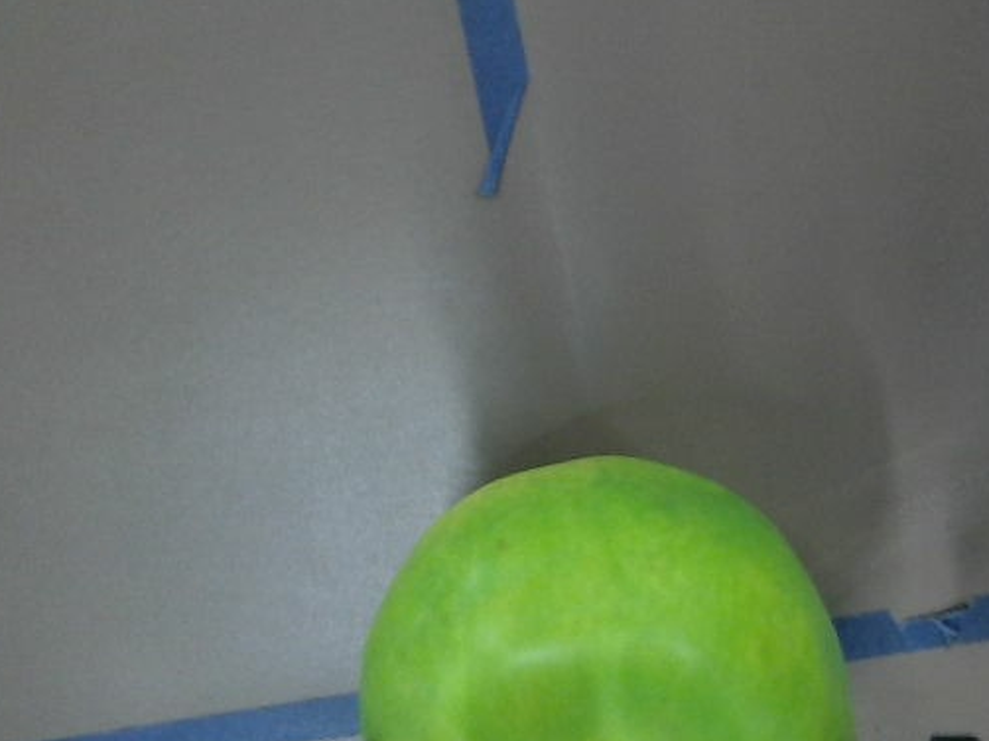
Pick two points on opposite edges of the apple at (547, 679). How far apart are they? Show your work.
True span ≈ 7.4 cm
Opposite edges: (363, 679), (848, 679)
Span in the image = 848 - 363 = 485 px
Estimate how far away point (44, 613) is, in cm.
19.9
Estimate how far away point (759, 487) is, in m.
0.177
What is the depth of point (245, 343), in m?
0.180
